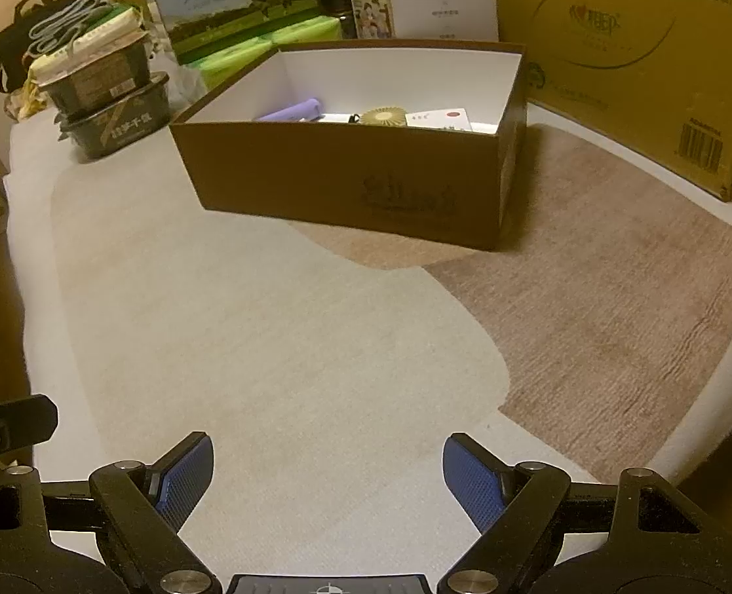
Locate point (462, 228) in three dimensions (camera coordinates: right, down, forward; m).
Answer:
(0.087, -0.061, 0.433)

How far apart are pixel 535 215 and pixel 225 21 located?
0.595 meters

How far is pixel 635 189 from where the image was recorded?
478 millimetres

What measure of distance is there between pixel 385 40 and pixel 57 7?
139.7cm

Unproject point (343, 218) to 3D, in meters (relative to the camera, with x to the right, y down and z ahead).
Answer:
(-0.021, -0.078, 0.481)

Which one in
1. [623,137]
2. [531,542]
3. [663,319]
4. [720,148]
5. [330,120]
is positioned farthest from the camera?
[330,120]

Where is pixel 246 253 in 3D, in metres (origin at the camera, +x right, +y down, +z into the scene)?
(-0.120, -0.045, 0.483)

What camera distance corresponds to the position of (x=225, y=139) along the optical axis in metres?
0.456

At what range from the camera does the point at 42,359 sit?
0.430 meters

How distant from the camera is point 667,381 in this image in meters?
0.318

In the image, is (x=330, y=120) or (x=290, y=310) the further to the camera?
(x=330, y=120)

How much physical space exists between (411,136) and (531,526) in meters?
0.352

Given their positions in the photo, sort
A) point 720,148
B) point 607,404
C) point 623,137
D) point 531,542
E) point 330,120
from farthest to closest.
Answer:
point 330,120 → point 623,137 → point 720,148 → point 607,404 → point 531,542

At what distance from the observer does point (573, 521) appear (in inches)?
3.20

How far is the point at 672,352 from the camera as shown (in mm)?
333

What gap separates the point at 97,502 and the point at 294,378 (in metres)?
0.299

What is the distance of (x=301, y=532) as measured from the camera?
0.285 metres

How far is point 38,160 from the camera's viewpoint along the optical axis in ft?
2.644

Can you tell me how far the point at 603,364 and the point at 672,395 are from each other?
0.201 ft

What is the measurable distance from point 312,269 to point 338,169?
0.313 ft

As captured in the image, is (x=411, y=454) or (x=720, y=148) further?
(x=720, y=148)

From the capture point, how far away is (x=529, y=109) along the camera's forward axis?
0.627 meters

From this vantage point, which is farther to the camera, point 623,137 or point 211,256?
point 623,137
